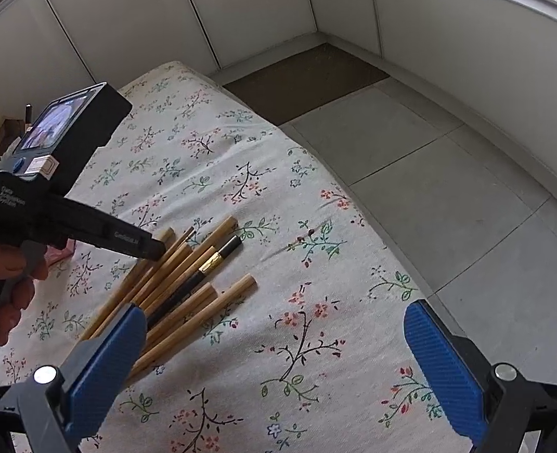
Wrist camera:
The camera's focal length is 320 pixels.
* **farther of the grey tiled floor at (x=464, y=196) and the brown mat at (x=308, y=82):** the brown mat
* **measured distance the wooden box at (x=5, y=134) to the spot at pixel (x=247, y=112):** 33.3 inches
* **distance from camera to the wooden box at (x=5, y=134):** 26.9 inches
* **the spot at pixel (x=459, y=87) camera distance:** 23.4 inches
* **lens-to-spot at pixel (x=414, y=133) distance:** 28.3 inches
* **measured depth of the spot at pixel (x=17, y=72):** 26.9 inches
* **z offset the spot at pixel (x=515, y=301) from the spot at pixel (x=386, y=389):** 10.5 inches
* **the spot at pixel (x=356, y=20) distance to camera:** 31.3 inches
